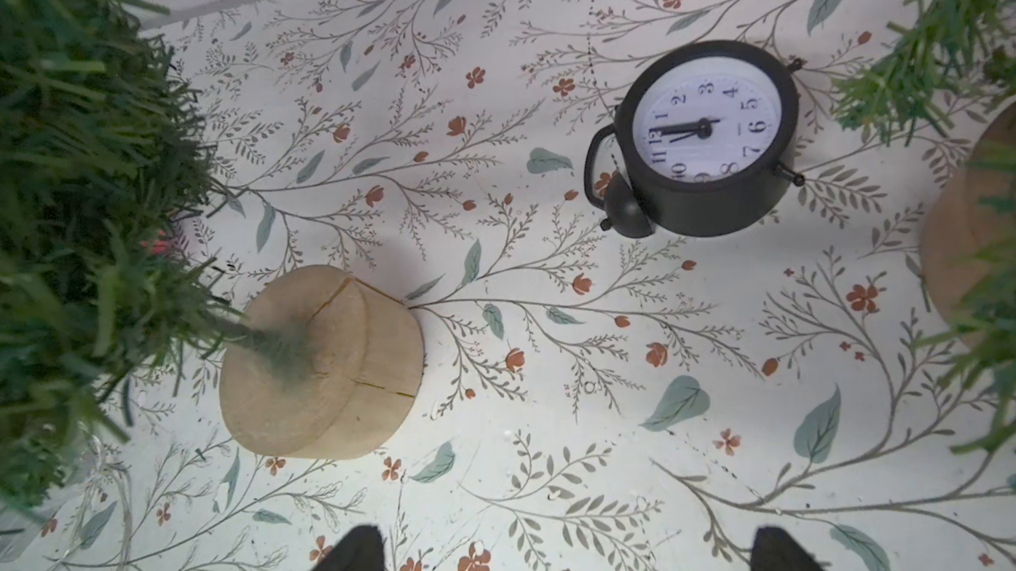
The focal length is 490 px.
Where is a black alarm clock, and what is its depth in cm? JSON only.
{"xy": [702, 126], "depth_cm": 24.3}
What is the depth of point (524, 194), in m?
0.308
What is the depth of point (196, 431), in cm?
32.5
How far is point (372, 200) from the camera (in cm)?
34.9
